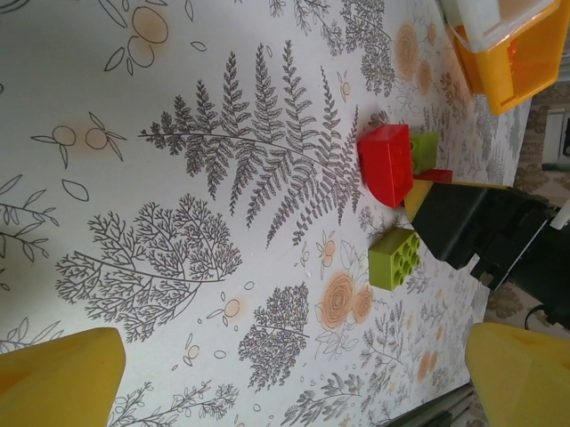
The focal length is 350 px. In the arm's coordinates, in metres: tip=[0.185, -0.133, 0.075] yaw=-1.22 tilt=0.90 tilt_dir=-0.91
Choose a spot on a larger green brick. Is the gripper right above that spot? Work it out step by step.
Larger green brick: pixel (393, 258)
Going straight down, the gripper lands at: (163, 280)
Error right in the image ≈ 0.170 m
Error up in the image ≈ -0.034 m (measured parallel to the ground, though from here the point appears above the landing spot)
Image right, in the arm's axes = (cos(yaw), sin(yaw)) = (cos(-1.22), sin(-1.22)) = (0.344, -0.939)
Image up, in the arm's axes = (-sin(yaw), cos(yaw)) = (0.939, 0.344)
Move = error right × image right + error up × image up = 0.170 × (0.344, -0.939) + (-0.034) × (0.939, 0.344) = (0.027, -0.171) m
Goal = tip + move = (0.185, -0.133) + (0.027, -0.171) = (0.212, -0.304) m
Length of the move = √(0.027² + (-0.171)²) = 0.173 m
Lined up (within 0.02 m)? 0.173 ≥ 0.02, so no
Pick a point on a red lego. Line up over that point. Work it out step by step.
Red lego: pixel (385, 153)
Going straight down, the gripper lands at: (163, 280)
Error right in the image ≈ 0.142 m
Error up in the image ≈ 0.044 m
Image right, in the arm's axes = (cos(yaw), sin(yaw)) = (cos(-1.22), sin(-1.22)) = (0.344, -0.939)
Image up, in the arm's axes = (-sin(yaw), cos(yaw)) = (0.939, 0.344)
Move = error right × image right + error up × image up = 0.142 × (0.344, -0.939) + 0.044 × (0.939, 0.344) = (0.090, -0.118) m
Goal = tip + move = (0.185, -0.133) + (0.090, -0.118) = (0.275, -0.251) m
Length of the move = √(0.090² + (-0.118)²) = 0.148 m
Lined up to begin with (within 0.02 m)? 0.148 ≥ 0.02, so no
